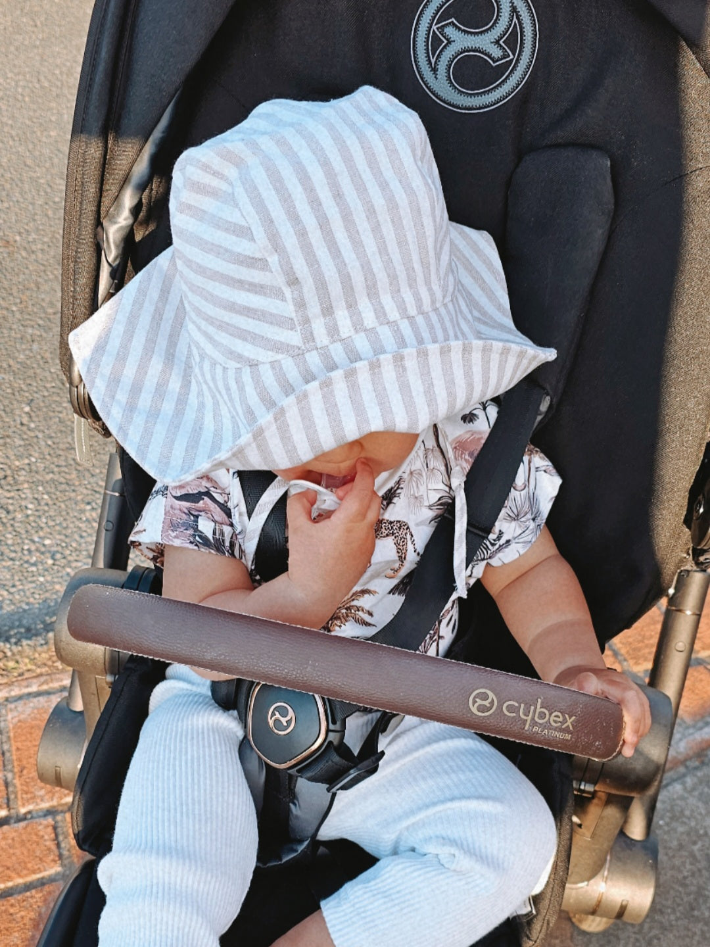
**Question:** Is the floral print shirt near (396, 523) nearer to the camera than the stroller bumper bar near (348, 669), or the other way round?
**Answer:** the stroller bumper bar

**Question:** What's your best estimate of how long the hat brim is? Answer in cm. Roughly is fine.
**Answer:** 30 cm

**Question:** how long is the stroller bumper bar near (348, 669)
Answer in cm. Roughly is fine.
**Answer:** 30 cm

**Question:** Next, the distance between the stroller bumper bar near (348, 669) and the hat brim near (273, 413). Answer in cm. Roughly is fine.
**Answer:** 17 cm

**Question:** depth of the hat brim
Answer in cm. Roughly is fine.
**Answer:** 85 cm

